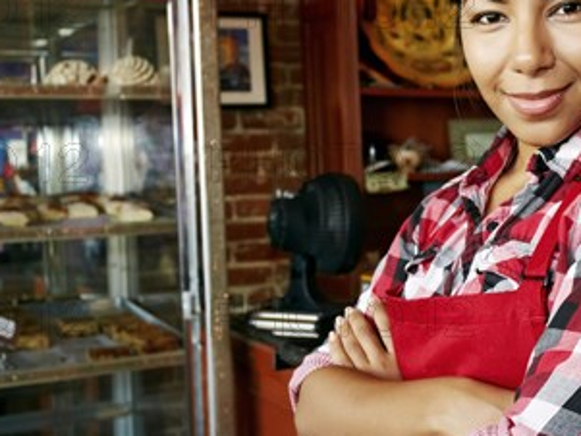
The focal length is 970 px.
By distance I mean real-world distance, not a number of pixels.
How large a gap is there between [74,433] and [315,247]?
1.13 m

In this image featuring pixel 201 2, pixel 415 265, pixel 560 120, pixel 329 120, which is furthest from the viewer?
pixel 329 120

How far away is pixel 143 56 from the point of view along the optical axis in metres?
2.90

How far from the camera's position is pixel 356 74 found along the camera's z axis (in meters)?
3.41

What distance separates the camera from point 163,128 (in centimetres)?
290

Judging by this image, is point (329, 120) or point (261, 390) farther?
point (329, 120)

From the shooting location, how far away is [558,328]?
95 centimetres

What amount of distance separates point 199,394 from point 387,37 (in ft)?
5.19

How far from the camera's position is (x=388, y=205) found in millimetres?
3787

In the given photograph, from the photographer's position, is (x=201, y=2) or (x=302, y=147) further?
(x=302, y=147)

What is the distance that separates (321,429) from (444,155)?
2.79 m

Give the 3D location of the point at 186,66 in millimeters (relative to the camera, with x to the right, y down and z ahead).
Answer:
(-286, -420, 2743)

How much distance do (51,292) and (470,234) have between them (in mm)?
2100

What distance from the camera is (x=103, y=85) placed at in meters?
2.77

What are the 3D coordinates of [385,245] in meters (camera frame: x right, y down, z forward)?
(0.37, 0.11, 3.81)

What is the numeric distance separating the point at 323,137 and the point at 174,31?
87 centimetres

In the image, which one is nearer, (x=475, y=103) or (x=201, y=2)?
(x=475, y=103)

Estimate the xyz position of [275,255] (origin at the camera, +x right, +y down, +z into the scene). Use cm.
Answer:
(-5, 14, 354)

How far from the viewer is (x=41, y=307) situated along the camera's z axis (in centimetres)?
302

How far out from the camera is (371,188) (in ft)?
11.4

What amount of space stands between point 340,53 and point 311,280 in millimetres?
1060

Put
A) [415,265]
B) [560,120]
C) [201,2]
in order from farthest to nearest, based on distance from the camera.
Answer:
[201,2]
[415,265]
[560,120]

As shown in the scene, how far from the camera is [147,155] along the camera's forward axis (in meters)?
2.98
